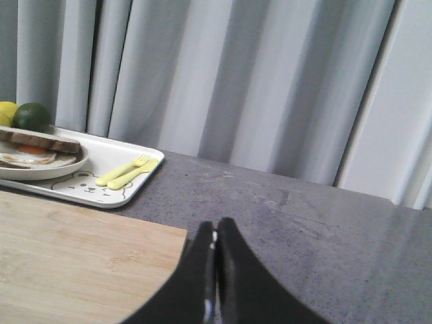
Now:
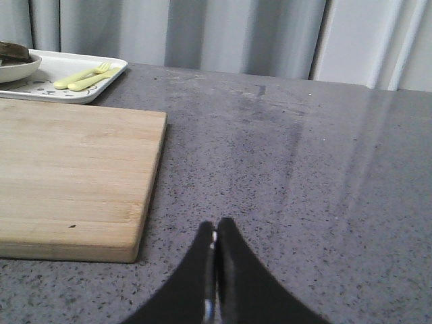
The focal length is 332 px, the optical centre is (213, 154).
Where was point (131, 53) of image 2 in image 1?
[169, 140]
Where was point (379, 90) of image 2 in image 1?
[403, 208]
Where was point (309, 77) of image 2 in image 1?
[334, 184]
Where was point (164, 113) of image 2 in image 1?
[185, 231]
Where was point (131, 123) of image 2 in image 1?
[153, 244]
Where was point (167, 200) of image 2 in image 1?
out of view
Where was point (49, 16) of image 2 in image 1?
[104, 105]
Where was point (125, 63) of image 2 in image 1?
[162, 155]
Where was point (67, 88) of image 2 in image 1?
[106, 185]
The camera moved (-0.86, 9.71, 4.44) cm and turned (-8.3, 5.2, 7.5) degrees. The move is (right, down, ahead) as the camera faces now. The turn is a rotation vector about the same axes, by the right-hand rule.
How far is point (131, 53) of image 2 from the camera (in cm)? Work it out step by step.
Match in image 1: (169, 140)
Lens distortion: small
Without the rotation = (169, 140) rotated by (8.3, -5.2, -7.5) degrees = (132, 99)
Parallax in y = 99 − 53 = 46 px
Pixels from centre = 99 − 154 = -55 px
Depth = (focal length × move down − pixels from centre × move ahead) ÷ parallax = (332 × 9.71 − (-55) × 4.44) ÷ 46 = (3223.72 − (-244.2)) ÷ 46 = 3467.92 ÷ 46 = 75.4 cm
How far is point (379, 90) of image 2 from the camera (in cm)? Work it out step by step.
Match in image 1: (403, 208)
Lens distortion: small
Without the rotation = (403, 208) rotated by (8.3, -5.2, -7.5) degrees = (366, 136)
Parallax in y = 136 − 90 = 46 px
Pixels from centre = 136 − 154 = -18 px
Depth = (focal length × move down − pixels from centre × move ahead) ÷ parallax = (332 × 9.71 − (-18) × 4.44) ÷ 46 = (3223.72 − (-79.92)) ÷ 46 = 3303.64 ÷ 46 = 71.8 cm
